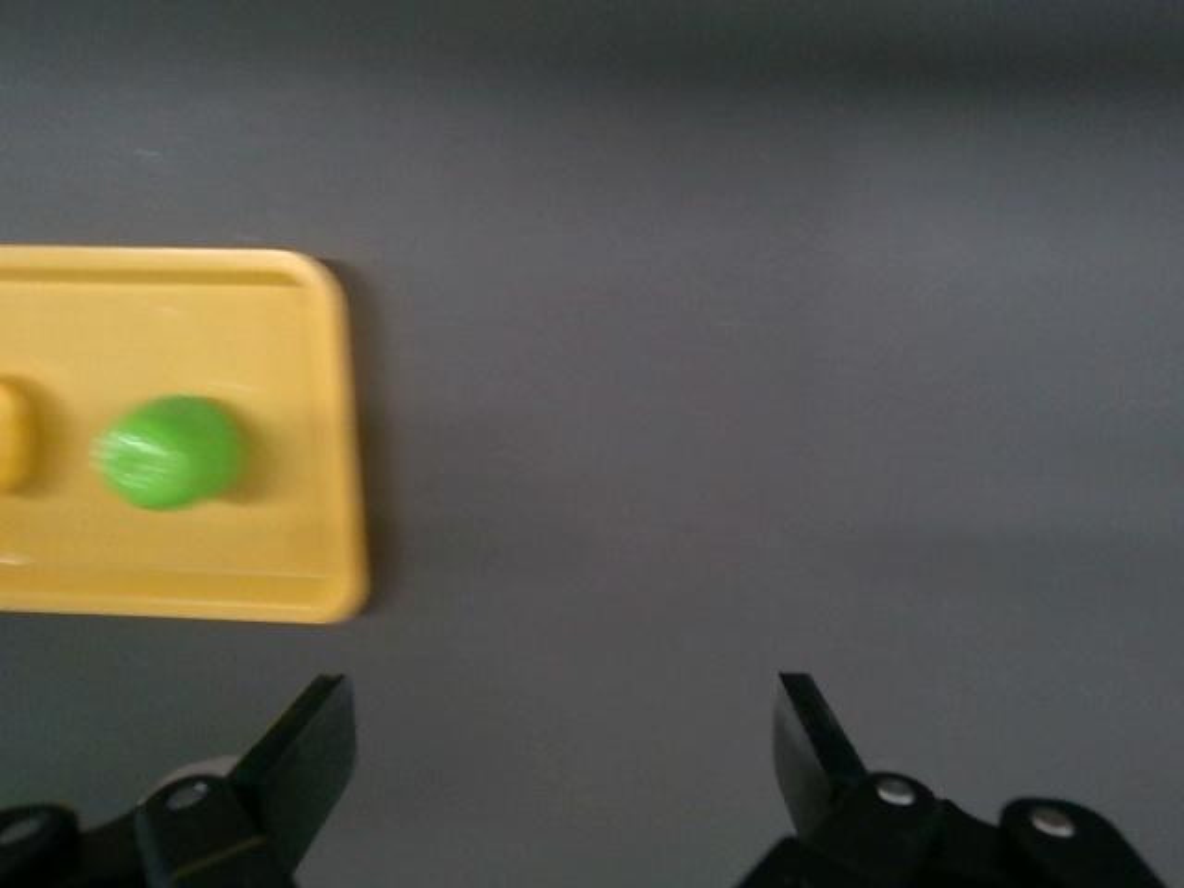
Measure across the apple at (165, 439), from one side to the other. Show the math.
Physical span ≈ 7.3 cm
Edges: (153, 402), (187, 506)
Span in pixels = √((187 - 153)² + (506 - 402)²) = 109 px
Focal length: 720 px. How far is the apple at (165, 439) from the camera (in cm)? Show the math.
Depth = focal length · physical span / span in pixels = 720 · 7.3 / 109 = 48.2 cm
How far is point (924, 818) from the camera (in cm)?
9.8
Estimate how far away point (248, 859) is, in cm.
8.5
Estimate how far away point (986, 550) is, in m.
0.51
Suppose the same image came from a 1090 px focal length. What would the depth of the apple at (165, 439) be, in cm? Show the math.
Depth = focal length · physical span / span in pixels = 1090 · 7.3 / 109 = 73.0 cm
